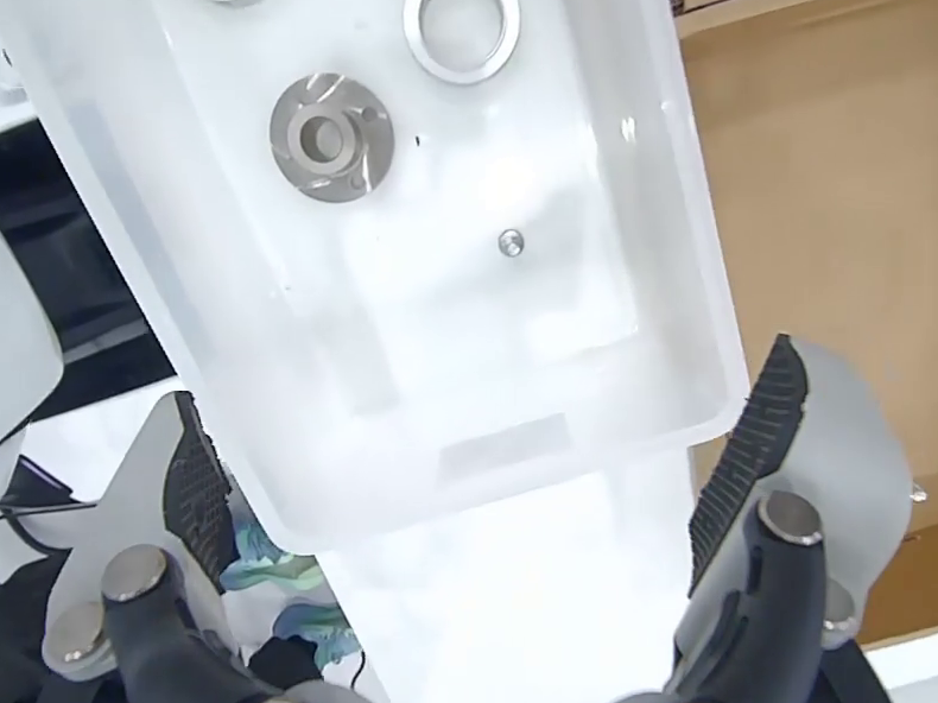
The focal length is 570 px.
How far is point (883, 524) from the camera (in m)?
0.085
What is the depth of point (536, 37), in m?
0.250
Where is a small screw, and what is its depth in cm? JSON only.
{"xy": [507, 240], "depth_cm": 28.3}
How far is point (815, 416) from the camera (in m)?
0.092
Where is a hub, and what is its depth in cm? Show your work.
Position in the image: (331, 139)
Edge pixels: (324, 74), (339, 203)
Size in the image = √((339 − 324)² + (203 − 74)²) = 130 px
Actual size ≈ 5.6 cm
Depth = focal length × actual size ÷ size in the image = 570 × 5.6 ÷ 130 = 24.6 cm
